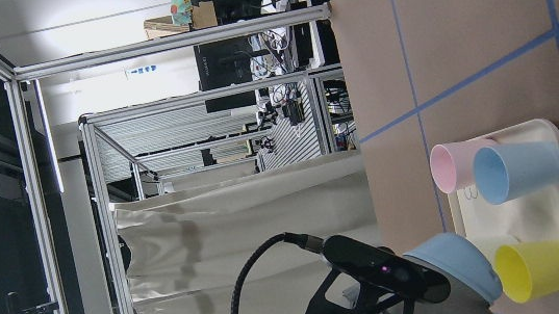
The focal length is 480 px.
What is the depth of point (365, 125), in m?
1.279
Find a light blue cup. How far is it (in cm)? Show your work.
Location: (509, 171)
Opposite edges: (515, 144), (518, 197)
Apparent size = √((518 − 515)² + (197 − 144)²) = 53 px
True size ≈ 6.7 cm
Depth = focal length × true size / apparent size = 480 × 6.7 / 53 = 60.7 cm
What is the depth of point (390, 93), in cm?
107.4
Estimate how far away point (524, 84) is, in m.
0.640
